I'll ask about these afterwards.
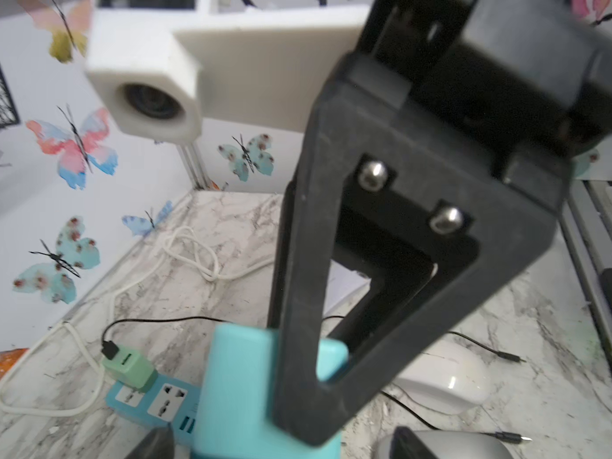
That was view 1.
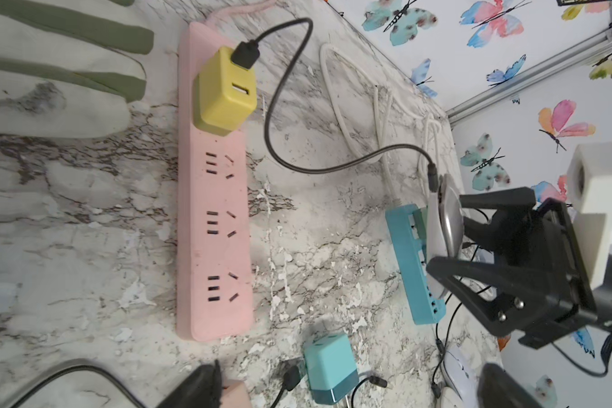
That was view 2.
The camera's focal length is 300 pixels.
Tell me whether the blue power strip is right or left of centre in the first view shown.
left
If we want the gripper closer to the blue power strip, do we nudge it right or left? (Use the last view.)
right
